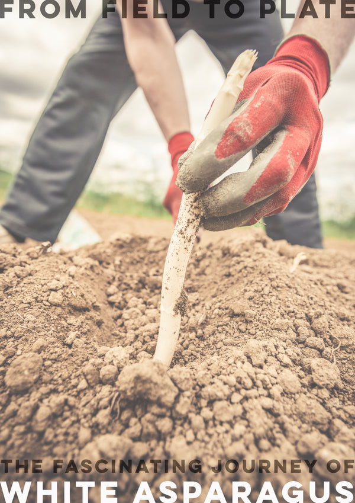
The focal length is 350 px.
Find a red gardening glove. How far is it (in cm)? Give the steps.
Position in the image: (271, 136)
Edge pixels: (209, 228), (319, 45)
Size in the image = √((319 − 209)² + (228 − 45)²) = 214 px
Actual size ≈ 15.5 cm
Depth = focal length × actual size ÷ size in the image = 350 × 15.5 ÷ 214 = 25.4 cm
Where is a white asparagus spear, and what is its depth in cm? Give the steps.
Position in the image: (194, 218)
Edge pixels: (156, 358), (246, 50)
Size in the image = √((246 − 156)² + (358 − 50)²) = 321 px
Actual size ≈ 23.8 cm
Depth = focal length × actual size ÷ size in the image = 350 × 23.8 ÷ 321 = 26.0 cm
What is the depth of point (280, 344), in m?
0.285
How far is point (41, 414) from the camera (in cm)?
23.5
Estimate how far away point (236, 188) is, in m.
0.244
